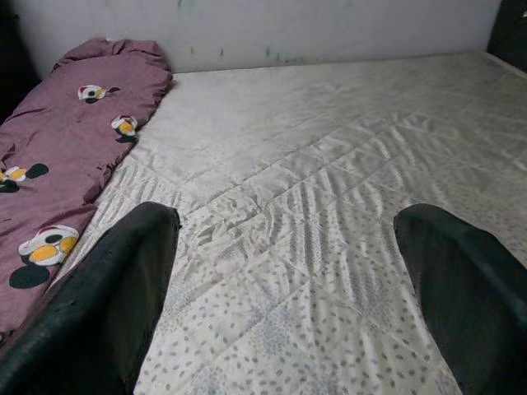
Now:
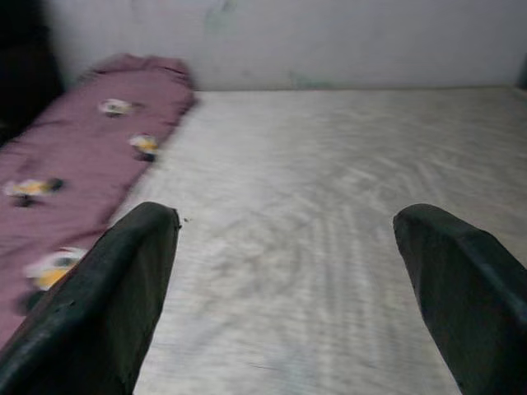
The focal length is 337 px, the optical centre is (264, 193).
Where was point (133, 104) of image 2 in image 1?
[111, 88]
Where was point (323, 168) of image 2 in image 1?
[300, 138]
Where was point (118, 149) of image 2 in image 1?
[99, 133]
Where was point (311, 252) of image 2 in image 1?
[291, 214]
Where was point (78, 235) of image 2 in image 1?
[66, 214]
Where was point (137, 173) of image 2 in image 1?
[120, 154]
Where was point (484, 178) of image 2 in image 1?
[452, 138]
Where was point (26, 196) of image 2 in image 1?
[13, 182]
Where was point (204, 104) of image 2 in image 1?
[182, 85]
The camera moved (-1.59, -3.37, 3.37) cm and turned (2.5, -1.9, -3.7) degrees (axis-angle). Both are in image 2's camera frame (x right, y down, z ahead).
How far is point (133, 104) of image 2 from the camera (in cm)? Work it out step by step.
In image 1: (111, 88)
Lens distortion: small
Corrected for the turn = (111, 88) rotated by (-2.5, 1.9, 3.7) degrees = (133, 96)
Disparity in y = 96 − 104 = -8 px, too small to triangulate
Depth ≈ 115.5 cm
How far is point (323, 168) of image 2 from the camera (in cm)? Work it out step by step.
In image 1: (300, 138)
Lens distortion: small
Corrected for the turn = (300, 138) rotated by (-2.5, 1.9, 3.7) degrees = (314, 156)
Disparity in y = 156 − 168 = -12 px
Pixels from centre = 156 − 193 = -37 px
Depth = (focal length × move down − pixels from centre × move ahead) / disparity = (337 × (-3.37) − (-37) × 3.37) / (-12) = (-1135.69 − (-124.69)) / (-12) = -1011 / (-12) = 84.2 cm
